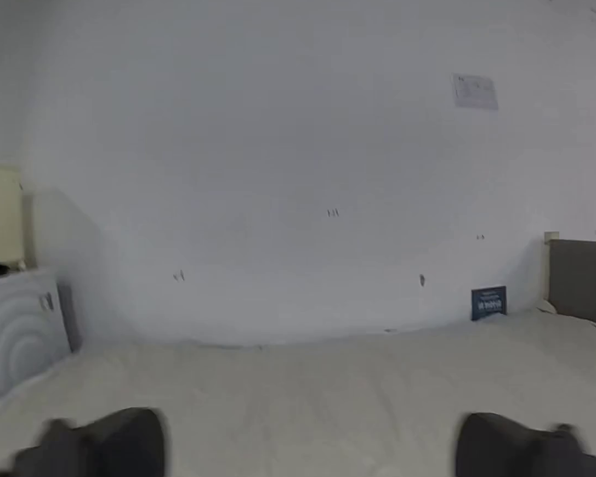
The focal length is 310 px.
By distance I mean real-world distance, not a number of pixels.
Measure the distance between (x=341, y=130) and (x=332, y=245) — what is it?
45.0cm

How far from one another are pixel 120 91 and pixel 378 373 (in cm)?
155.2

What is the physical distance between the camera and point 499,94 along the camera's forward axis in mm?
1125

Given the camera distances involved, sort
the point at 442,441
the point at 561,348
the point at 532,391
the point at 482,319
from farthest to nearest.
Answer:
the point at 482,319
the point at 561,348
the point at 532,391
the point at 442,441

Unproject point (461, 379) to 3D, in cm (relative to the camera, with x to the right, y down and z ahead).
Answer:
(40.1, 34.0, 64.3)

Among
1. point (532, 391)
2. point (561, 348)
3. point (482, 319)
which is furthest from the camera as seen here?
point (482, 319)

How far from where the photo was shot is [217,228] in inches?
47.46

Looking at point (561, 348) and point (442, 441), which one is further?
point (561, 348)

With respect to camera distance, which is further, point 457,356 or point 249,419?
point 457,356

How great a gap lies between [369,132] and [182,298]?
1.004 metres

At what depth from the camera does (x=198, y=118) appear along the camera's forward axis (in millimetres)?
1202

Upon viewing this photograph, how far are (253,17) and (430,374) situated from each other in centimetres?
152.0

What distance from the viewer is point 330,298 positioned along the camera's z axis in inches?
46.45

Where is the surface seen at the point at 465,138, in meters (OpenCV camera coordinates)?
(0.687, -0.431, 1.142)

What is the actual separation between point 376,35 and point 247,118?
668 millimetres

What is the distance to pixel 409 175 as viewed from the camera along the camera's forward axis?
3.807 ft

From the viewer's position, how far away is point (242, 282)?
120.0cm

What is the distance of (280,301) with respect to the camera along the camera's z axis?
119.1 cm

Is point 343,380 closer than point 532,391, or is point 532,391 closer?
point 532,391

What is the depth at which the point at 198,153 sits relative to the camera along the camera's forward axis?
3.955 ft

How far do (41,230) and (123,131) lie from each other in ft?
2.255

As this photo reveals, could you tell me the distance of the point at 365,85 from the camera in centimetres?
116.1

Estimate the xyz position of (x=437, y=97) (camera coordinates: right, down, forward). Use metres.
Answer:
(0.570, -0.601, 1.146)
